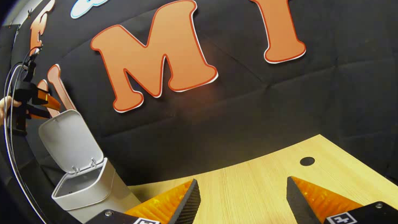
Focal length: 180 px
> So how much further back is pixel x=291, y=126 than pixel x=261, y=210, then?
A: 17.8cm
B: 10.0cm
A
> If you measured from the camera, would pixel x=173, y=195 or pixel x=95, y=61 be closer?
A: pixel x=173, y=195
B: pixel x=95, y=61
A
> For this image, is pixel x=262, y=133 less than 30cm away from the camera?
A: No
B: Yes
A
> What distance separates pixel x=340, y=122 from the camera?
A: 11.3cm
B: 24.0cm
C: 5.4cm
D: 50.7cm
D
